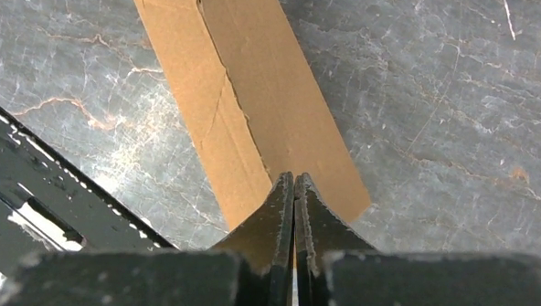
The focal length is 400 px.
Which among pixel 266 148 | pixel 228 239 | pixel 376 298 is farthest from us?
pixel 266 148

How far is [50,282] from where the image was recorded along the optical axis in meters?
0.034

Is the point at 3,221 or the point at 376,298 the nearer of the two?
the point at 376,298

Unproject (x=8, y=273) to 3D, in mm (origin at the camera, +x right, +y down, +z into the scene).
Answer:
(-247, 114, 395)

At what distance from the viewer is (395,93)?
0.376m

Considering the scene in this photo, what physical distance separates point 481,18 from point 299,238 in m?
0.377

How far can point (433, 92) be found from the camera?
14.73 inches

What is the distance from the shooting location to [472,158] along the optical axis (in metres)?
0.375

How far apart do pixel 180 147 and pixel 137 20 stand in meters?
0.130

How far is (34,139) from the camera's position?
394 millimetres

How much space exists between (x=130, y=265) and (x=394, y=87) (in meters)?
0.373

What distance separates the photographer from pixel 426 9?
0.371m

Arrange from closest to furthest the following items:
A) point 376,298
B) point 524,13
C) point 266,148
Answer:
point 376,298 < point 266,148 < point 524,13

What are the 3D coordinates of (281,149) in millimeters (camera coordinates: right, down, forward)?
(5, -2, 189)

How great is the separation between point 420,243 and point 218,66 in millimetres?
290

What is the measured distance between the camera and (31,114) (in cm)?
39.3

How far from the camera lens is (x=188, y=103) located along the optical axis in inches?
7.87

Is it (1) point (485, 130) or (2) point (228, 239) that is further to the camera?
(1) point (485, 130)

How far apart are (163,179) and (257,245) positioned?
32.3 cm

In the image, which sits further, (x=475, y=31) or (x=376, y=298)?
(x=475, y=31)

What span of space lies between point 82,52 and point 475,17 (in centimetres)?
38.5

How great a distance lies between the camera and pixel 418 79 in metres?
0.374

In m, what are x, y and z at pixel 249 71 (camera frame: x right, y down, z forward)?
(-0.009, -0.039, 0.187)
